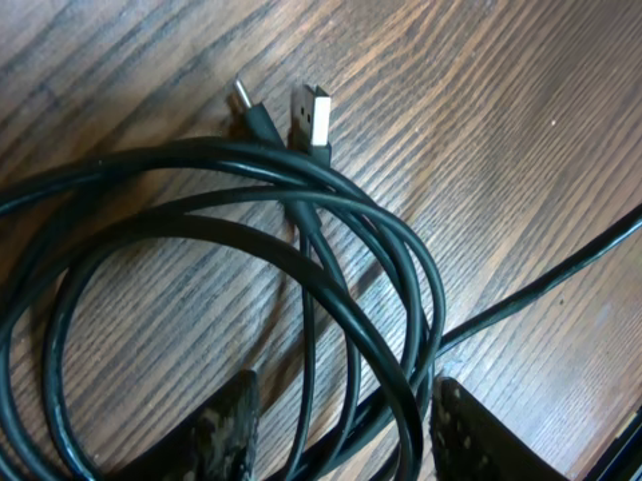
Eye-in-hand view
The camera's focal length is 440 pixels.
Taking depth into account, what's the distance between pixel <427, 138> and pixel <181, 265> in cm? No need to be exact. 9 centimetres
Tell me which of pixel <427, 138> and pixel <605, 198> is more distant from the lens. Pixel <605, 198>
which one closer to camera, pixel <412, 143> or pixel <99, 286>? Pixel <99, 286>
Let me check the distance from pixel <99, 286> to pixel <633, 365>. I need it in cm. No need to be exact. 29 centimetres
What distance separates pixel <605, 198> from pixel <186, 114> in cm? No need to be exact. 18 centimetres
